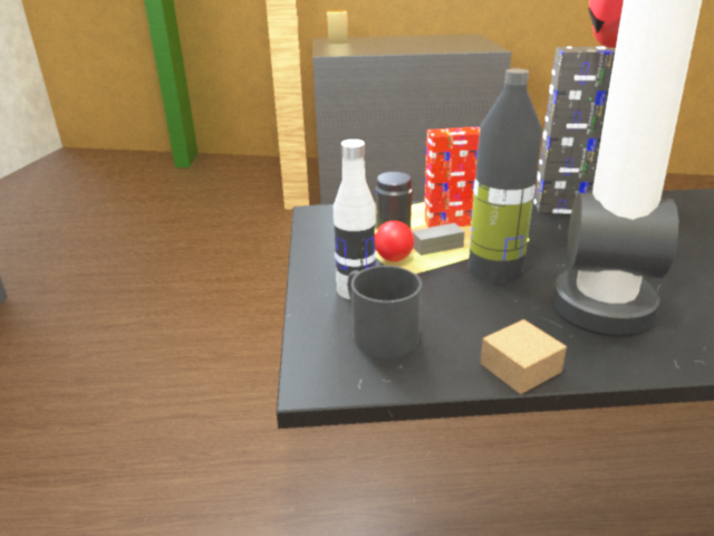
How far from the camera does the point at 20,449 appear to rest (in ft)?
5.06

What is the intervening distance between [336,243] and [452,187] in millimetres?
299

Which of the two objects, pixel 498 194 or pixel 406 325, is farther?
pixel 498 194

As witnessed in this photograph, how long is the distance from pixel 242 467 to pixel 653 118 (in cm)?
122.7

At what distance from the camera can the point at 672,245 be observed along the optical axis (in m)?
0.71

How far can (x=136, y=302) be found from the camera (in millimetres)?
2158

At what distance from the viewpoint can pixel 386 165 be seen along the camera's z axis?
105.15 inches

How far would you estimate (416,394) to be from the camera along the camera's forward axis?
0.68 meters

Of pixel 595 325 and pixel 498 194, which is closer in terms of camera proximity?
pixel 595 325

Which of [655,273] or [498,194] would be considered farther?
[498,194]

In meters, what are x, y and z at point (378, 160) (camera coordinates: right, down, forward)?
(0.101, -0.495, 2.655)

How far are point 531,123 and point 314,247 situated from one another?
1.383 feet

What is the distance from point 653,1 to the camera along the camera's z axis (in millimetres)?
641

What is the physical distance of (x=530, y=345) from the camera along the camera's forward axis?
0.69 meters

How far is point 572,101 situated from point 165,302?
1.63 metres

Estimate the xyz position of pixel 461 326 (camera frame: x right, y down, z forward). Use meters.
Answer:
(0.145, 0.082, 0.800)

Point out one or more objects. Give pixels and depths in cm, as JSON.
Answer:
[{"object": "mug", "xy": [385, 318], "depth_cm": 71.4}, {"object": "ball", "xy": [394, 241], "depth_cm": 92.0}, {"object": "jar", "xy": [394, 199], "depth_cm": 99.9}, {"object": "block", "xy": [437, 239], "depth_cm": 97.4}]

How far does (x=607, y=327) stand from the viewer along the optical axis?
76.7 cm
